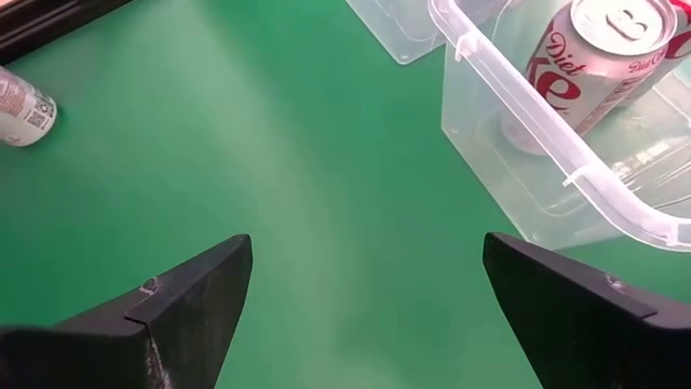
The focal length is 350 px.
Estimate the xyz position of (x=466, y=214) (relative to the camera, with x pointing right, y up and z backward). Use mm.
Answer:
(103, -17, -295)

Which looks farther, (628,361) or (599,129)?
(599,129)

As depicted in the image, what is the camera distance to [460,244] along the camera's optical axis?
288mm

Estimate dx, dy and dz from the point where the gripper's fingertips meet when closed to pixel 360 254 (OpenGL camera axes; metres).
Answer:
(0.003, -0.032, -0.186)

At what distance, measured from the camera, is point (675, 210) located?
27.6 cm

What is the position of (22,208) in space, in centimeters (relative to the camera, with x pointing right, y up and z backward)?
(-33.1, -1.5, -35.8)

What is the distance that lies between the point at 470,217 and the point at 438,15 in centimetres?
16.4

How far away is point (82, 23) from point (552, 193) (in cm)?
56.3

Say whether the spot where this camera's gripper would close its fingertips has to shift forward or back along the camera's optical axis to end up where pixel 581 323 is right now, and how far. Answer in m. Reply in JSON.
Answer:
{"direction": "back", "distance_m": 0.035}

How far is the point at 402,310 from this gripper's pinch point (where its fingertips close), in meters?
0.186

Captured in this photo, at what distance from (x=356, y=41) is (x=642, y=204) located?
0.996 ft

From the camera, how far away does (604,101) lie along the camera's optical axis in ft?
0.720

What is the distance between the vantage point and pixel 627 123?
0.303 meters

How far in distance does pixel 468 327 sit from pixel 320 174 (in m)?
0.177

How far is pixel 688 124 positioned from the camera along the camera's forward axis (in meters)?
0.297

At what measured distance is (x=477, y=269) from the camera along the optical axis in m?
0.280

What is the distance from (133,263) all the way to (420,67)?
1.086 ft

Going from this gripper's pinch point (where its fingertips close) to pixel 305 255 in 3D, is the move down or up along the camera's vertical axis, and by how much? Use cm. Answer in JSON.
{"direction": "down", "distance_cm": 3.4}

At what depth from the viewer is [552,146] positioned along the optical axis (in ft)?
0.524

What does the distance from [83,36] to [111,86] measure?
0.331ft

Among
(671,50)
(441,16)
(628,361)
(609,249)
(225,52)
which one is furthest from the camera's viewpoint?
(225,52)

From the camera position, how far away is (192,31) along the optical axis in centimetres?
40.9

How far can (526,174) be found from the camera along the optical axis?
11.75 inches

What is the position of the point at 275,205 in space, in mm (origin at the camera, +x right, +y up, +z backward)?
(-62, -11, -321)

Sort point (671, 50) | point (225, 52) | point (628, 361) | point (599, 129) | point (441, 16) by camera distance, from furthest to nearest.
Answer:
1. point (225, 52)
2. point (599, 129)
3. point (671, 50)
4. point (441, 16)
5. point (628, 361)

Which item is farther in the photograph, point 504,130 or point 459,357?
point 504,130
